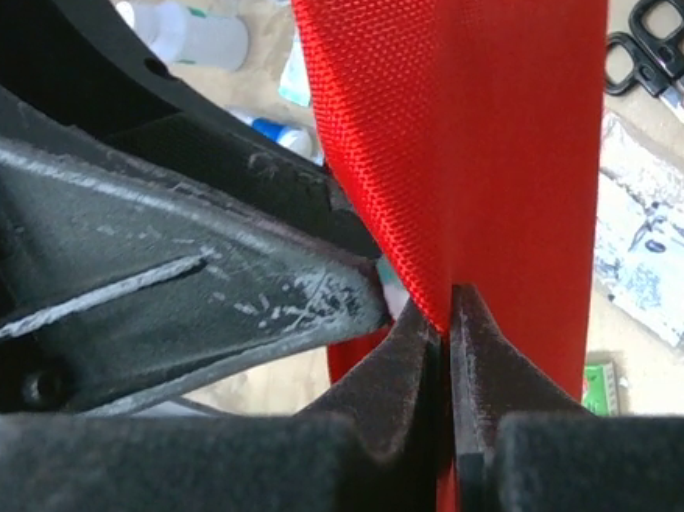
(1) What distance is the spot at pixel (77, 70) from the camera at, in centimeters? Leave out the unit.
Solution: 17.0
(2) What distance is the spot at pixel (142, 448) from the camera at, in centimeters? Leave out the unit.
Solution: 3.6
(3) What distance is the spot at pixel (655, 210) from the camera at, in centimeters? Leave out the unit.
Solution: 34.3
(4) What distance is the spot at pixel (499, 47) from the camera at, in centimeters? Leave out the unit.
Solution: 12.6
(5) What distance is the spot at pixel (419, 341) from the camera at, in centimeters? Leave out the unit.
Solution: 10.7
